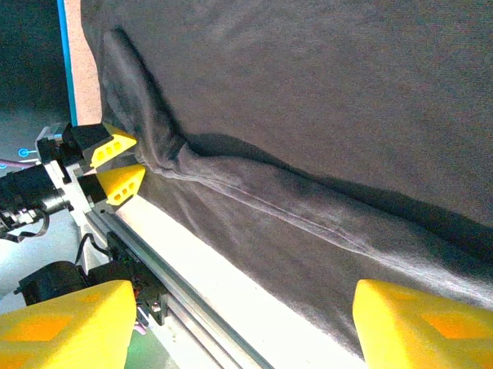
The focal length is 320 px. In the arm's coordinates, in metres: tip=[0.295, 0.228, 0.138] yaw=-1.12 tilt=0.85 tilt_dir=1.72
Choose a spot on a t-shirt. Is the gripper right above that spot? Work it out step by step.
T-shirt: at (303, 76)
Spot straight below the gripper: (412, 202)
Offset right in the picture: about -0.075 m
Offset up in the picture: about 0.072 m
Picture right, in the arm's axes = (cos(yaw), sin(yaw)) = (cos(-1.12), sin(-1.12)) = (0.436, -0.900)
Picture up, in the arm's axes = (-sin(yaw), cos(yaw)) = (0.900, 0.436)
Move = offset right * picture right + offset up * picture up = -0.075 * (0.436, -0.900) + 0.072 * (0.900, 0.436) = (0.032, 0.099) m
New position = tip + move = (0.295, 0.228) + (0.032, 0.099) = (0.327, 0.327) m
Length of the move = sqrt(0.032^2 + 0.099^2) = 0.104 m
Lined up (within 0.02 m)? 0.104 >= 0.02, so no
